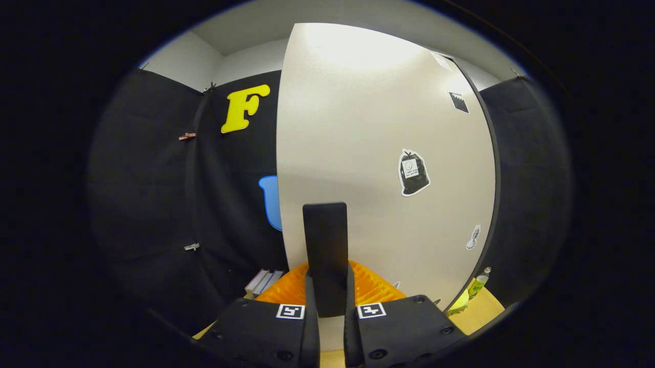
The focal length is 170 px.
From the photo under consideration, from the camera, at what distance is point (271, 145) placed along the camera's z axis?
0.730 metres

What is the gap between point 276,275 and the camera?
474 mm

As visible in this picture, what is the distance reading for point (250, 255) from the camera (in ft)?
2.422

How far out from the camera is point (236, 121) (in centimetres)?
72.1

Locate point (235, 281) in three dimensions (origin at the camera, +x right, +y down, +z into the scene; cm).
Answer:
(-55.9, 60.8, 71.6)

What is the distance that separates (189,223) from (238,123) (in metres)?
0.702

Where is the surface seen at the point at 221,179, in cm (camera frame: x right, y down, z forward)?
(-57.0, -6.5, 73.1)

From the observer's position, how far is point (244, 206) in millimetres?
740

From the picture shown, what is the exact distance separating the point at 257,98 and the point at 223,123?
0.248 metres

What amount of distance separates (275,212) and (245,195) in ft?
0.616

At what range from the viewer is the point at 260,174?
0.739m

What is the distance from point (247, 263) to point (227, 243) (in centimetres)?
16.3

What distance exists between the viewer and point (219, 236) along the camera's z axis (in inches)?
28.39

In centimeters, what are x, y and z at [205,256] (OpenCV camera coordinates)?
(-72.4, 43.5, 68.3)

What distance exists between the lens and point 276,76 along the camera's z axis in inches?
27.35

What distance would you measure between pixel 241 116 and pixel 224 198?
19.79 inches

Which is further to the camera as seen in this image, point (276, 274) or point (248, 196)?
point (248, 196)

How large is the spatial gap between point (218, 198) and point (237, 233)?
0.232 meters

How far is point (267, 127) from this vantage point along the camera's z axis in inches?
28.47
